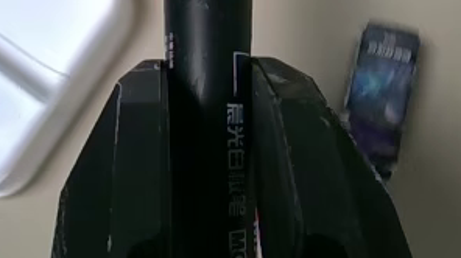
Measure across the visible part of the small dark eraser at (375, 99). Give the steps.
True size ≈ 2.0 cm
Endpoints: (346, 93), (411, 108)
Size in pixels = √((411 − 346)² + (108 − 93)²) = 67 px
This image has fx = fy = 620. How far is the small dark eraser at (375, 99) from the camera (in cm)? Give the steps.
Depth = focal length × true size ÷ size in pixels = 620 × 2.0 ÷ 67 = 18.5 cm
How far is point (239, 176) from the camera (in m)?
0.11
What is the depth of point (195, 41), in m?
0.12
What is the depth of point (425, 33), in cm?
19.5
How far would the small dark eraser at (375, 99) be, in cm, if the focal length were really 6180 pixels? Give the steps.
Depth = focal length × true size ÷ size in pixels = 6180 × 2.0 ÷ 67 = 184.5 cm
